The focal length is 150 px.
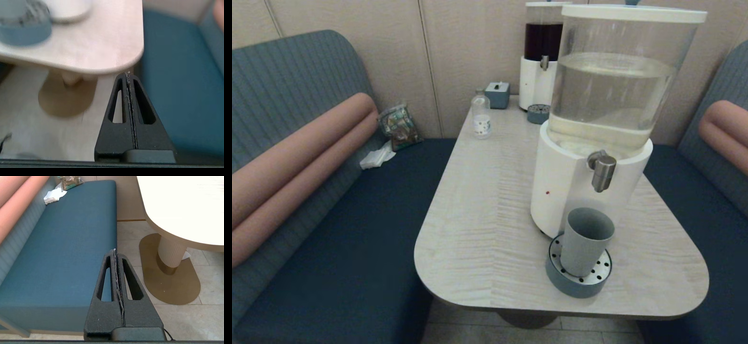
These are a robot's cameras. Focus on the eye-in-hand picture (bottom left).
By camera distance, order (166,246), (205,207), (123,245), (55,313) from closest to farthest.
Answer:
(205,207)
(55,313)
(166,246)
(123,245)

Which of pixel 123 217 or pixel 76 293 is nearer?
pixel 76 293

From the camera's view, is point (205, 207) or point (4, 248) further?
point (4, 248)

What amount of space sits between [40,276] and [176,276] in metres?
0.937

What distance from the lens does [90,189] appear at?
1202 mm

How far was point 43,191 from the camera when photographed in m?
1.086

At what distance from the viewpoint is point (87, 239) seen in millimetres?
783

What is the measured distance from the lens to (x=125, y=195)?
1.497 m

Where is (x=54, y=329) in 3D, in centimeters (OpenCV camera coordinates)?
(-29.4, 36.1, 76.5)

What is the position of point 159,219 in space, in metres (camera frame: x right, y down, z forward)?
(0.118, -0.100, 0.391)

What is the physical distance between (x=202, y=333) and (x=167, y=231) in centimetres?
83.7

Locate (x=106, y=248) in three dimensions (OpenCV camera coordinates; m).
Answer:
(-0.026, -0.053, 0.728)

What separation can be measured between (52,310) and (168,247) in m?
0.800

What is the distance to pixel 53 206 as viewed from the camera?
105.6cm

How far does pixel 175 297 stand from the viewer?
1051 mm

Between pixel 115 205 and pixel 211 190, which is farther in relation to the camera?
pixel 115 205

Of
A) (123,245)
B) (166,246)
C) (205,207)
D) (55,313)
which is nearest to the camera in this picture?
(205,207)

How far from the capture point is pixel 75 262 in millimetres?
673

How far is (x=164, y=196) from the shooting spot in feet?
1.576

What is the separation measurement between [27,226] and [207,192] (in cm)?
84.6

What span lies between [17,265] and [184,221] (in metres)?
0.690

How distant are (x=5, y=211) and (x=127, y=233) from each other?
110.2 cm

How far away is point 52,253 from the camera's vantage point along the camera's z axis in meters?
0.724
